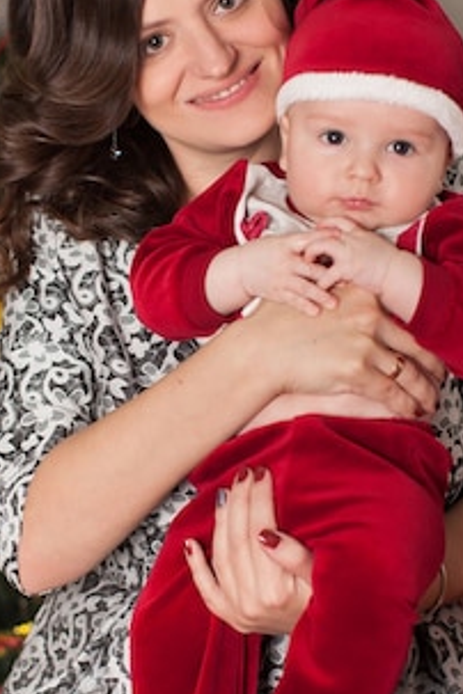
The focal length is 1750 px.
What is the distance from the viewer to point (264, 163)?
1871 millimetres

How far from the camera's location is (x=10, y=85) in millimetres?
2114

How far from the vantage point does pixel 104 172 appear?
207cm

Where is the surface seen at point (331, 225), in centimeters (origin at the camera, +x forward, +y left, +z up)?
(165, -9, 11)

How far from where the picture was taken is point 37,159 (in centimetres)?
207

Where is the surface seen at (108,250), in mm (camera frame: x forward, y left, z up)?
(1969, 138, 108)

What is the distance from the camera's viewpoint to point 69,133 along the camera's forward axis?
6.67 feet

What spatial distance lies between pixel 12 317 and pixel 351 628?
0.63 m

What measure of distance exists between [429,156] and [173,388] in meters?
0.34

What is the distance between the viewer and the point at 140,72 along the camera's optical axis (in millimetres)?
1979

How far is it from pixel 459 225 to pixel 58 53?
0.59 meters

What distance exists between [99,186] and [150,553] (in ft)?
1.47

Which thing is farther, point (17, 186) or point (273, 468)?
point (17, 186)

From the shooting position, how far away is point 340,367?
162 centimetres

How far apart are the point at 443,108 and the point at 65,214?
52 cm

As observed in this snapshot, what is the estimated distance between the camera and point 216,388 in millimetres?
1687

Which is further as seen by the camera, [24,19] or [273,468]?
[24,19]

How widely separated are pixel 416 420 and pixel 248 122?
45cm

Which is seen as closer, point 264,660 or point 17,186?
point 264,660

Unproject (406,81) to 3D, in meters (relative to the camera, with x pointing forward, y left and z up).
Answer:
(1.64, -0.16, 0.25)

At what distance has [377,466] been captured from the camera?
1.58 meters
